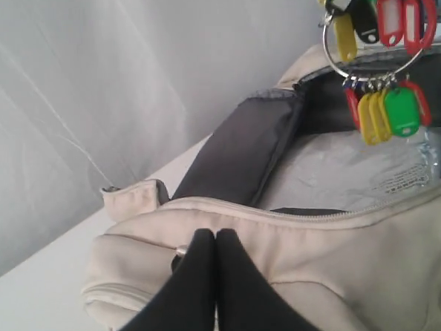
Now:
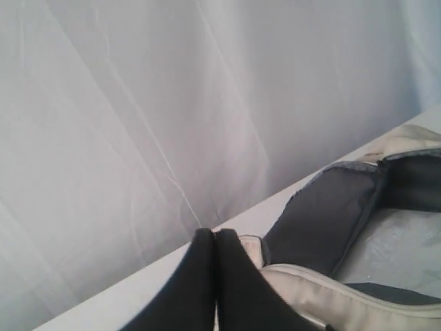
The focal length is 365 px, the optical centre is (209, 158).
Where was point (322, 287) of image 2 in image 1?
[222, 216]
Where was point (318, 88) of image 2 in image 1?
[229, 23]
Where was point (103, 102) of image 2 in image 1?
out of view
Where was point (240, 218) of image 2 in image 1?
[158, 173]
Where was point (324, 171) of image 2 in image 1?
[239, 105]
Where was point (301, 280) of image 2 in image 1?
[197, 212]
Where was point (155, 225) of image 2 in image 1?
[60, 196]
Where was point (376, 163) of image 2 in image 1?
[292, 87]
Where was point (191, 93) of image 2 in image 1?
[79, 32]
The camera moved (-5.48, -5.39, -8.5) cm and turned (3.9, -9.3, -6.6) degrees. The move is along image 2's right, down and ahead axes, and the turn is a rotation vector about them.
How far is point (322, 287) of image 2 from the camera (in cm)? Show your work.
In image 1: (222, 216)
Lens distortion: small
Without the rotation = (222, 216) rotated by (-3.9, 9.3, 6.6) degrees = (274, 248)
Parallax in x = 274 - 322 = -48 px
Pixels from centre = 274 - 209 = 65 px
Depth = (focal length * move right - pixels from centre * move ahead) / parallax = (365 * (-5.48) - 65 * (-8.5)) / (-48) = (-2000.2 - (-552.5)) / (-48) = -1447.7 / (-48) = 30.2 cm
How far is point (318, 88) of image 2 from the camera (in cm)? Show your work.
In image 1: (229, 23)
Lens distortion: small
Without the rotation = (229, 23) rotated by (-3.9, 9.3, 6.6) degrees = (302, 54)
Parallax in y = 54 - 88 = -34 px
Pixels from centre = 54 - 158 = -104 px
Depth = (focal length * move down - pixels from centre * move ahead) / parallax = (365 * (-5.39) - (-104) * (-8.5)) / (-34) = (-1967.35 - 884) / (-34) = -2851.35 / (-34) = 83.9 cm
